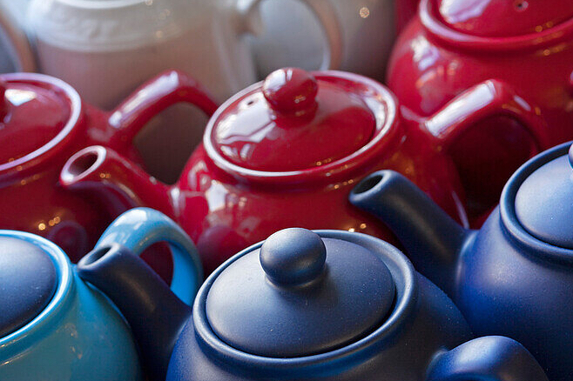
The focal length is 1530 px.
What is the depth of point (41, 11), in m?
0.890
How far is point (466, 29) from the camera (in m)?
0.820
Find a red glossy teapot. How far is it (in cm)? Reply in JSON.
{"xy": [276, 165], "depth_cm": 74.4}
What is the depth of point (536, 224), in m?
0.670
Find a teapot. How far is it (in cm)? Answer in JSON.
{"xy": [306, 346], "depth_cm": 63.4}
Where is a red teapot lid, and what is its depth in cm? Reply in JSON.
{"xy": [298, 123], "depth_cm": 75.3}
